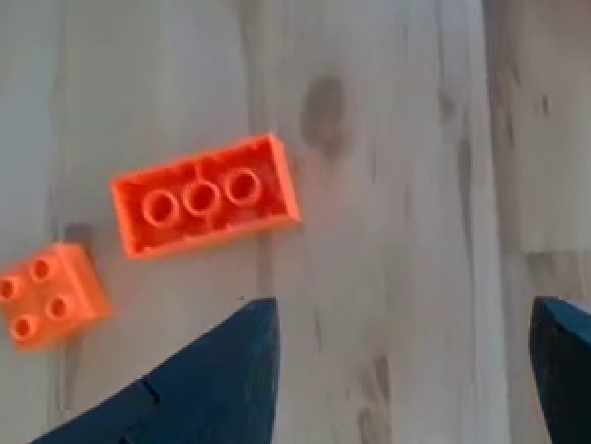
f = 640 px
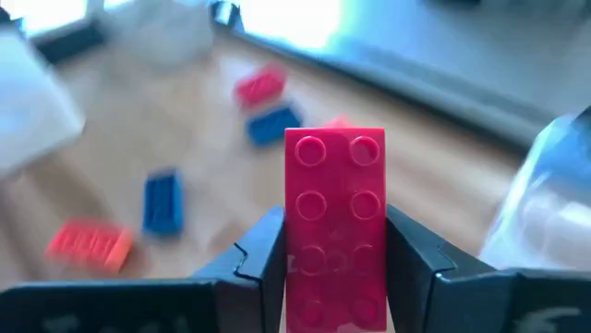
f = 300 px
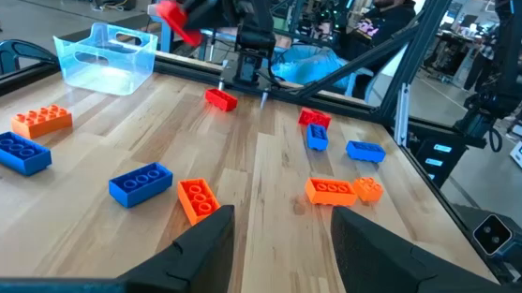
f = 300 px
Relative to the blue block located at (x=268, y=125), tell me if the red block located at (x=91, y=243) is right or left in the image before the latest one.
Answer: Left
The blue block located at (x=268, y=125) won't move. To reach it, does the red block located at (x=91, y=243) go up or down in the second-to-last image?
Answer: Up
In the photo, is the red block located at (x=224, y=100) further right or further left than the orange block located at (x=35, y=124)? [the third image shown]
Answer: Right
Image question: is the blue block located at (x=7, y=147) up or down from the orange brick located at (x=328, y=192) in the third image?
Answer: Up
